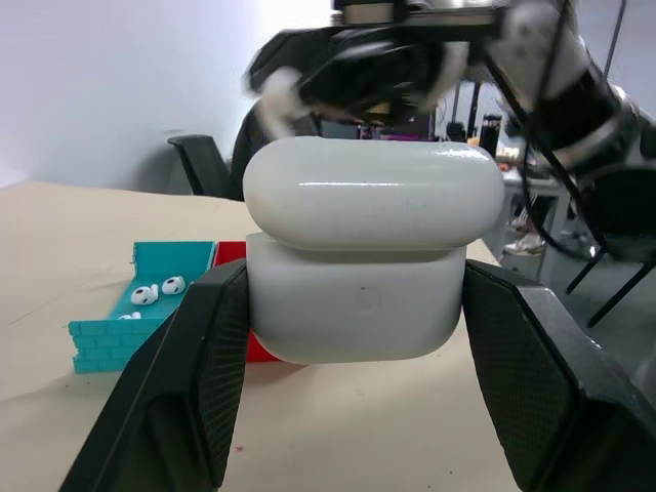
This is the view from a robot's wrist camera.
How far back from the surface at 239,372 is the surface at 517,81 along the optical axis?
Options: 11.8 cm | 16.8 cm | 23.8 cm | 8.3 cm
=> 16.8 cm
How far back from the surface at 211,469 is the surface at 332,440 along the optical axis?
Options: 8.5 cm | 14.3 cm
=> 14.3 cm
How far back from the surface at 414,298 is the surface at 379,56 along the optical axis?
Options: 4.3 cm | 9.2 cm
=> 9.2 cm
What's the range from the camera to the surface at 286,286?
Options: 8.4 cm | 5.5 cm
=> 8.4 cm
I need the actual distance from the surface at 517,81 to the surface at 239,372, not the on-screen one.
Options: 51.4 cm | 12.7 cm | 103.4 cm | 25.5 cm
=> 25.5 cm
